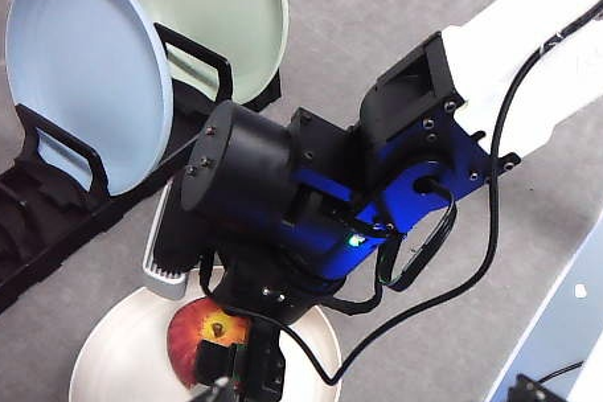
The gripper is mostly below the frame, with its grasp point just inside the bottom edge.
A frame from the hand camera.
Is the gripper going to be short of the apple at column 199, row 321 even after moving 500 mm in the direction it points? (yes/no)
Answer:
No.
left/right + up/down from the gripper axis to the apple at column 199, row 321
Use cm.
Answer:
12.7 cm left / 11.2 cm down.
